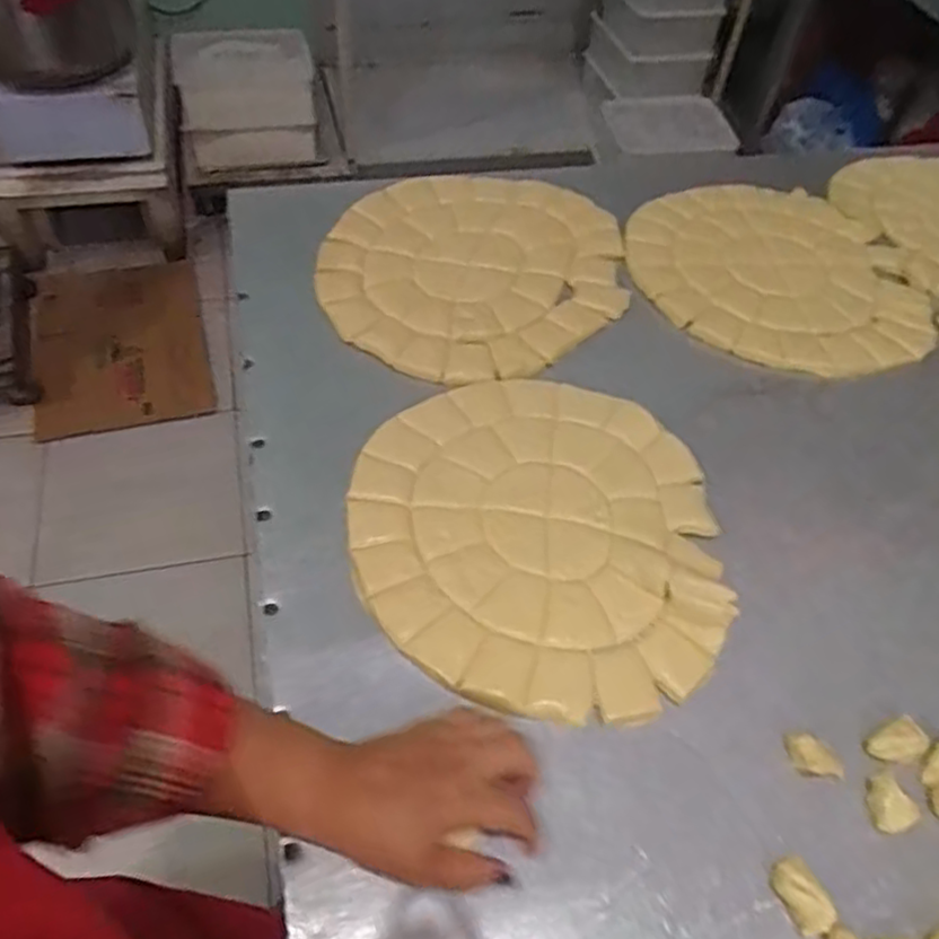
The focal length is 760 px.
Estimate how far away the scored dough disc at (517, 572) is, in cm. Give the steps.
Endpoints: (351, 564), (721, 564)
Actual span ≈ 29.2 cm
Apparent span = 721 − 351 = 370 px
Depth = focal length × actual span / apparent span = 760 × 29.2 / 370 = 60.0 cm
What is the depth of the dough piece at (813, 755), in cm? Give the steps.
Endpoints: (785, 735), (843, 776)
Actual span ≈ 4.7 cm
Apparent span = √((843 − 785)² + (776 − 735)²) = 71 px
Depth = focal length × actual span / apparent span = 760 × 4.7 / 71 = 50.3 cm
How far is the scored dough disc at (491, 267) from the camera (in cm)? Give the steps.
Endpoints: (314, 291), (629, 291)
Actual span ≈ 33.1 cm
Apparent span = 629 − 314 = 315 px
Depth = focal length × actual span / apparent span = 760 × 33.1 / 315 = 79.9 cm
